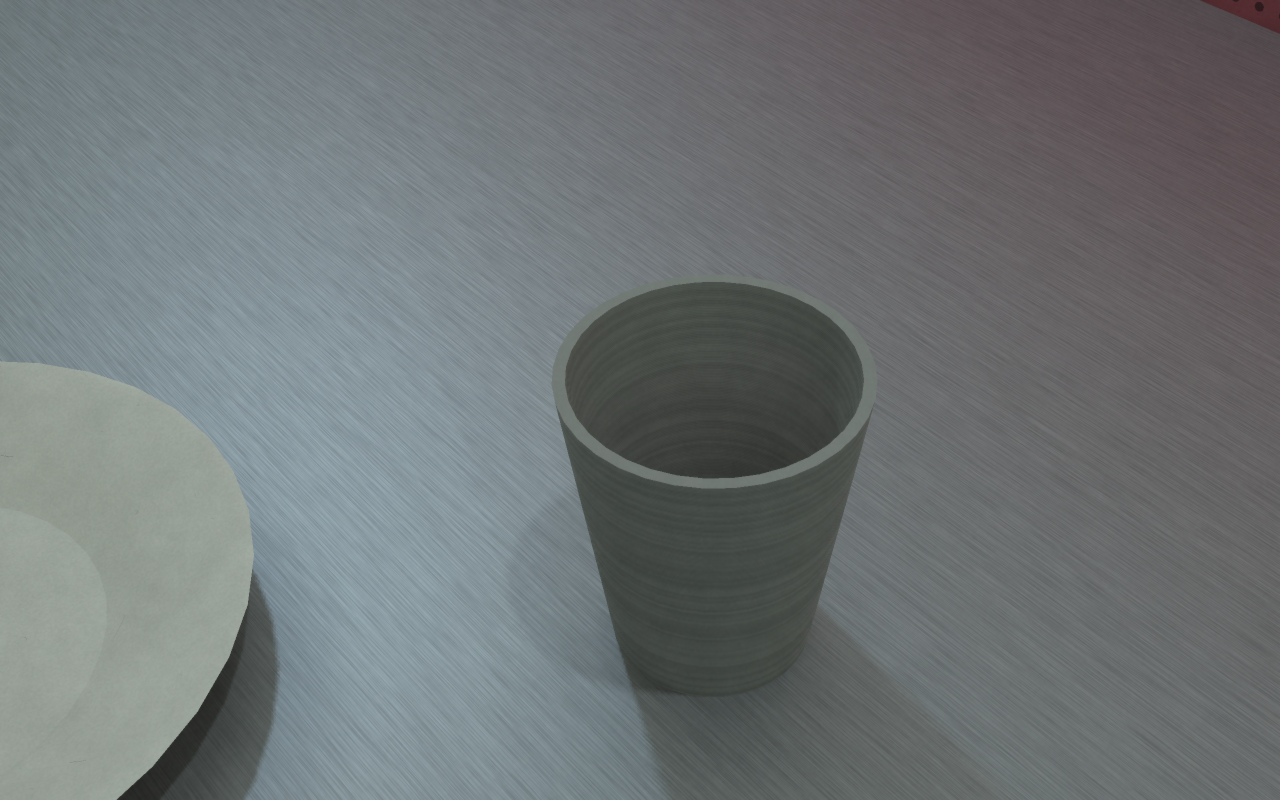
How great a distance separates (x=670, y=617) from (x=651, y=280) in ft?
0.58

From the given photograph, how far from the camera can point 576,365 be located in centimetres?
37.3

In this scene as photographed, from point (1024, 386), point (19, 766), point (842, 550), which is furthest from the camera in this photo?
point (1024, 386)

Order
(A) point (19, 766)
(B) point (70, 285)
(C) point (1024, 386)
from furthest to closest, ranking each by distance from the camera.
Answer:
(B) point (70, 285) > (C) point (1024, 386) > (A) point (19, 766)

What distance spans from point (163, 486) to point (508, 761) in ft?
0.42

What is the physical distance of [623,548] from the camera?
365 mm

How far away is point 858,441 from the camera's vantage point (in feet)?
1.15

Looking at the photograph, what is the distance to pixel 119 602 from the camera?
42.0 cm

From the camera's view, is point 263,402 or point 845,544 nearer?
point 845,544

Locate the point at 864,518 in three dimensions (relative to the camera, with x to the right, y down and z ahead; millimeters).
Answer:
(62, 33, 444)

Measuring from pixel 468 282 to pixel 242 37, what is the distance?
0.644 ft

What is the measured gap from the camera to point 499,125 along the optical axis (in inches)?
23.57

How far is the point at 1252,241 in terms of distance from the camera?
0.53 metres

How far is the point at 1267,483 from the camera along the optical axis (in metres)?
0.45

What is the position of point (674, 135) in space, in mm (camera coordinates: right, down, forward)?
(13, -98, 591)

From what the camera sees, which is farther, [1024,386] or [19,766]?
[1024,386]

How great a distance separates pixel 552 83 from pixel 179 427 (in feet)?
0.78

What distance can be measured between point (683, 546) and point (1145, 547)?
151mm

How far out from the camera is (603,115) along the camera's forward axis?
60.2 centimetres

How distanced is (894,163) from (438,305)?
0.572 feet

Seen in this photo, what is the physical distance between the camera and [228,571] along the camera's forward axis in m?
0.41

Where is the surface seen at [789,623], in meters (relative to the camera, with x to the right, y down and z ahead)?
(0.036, 0.054, 0.386)
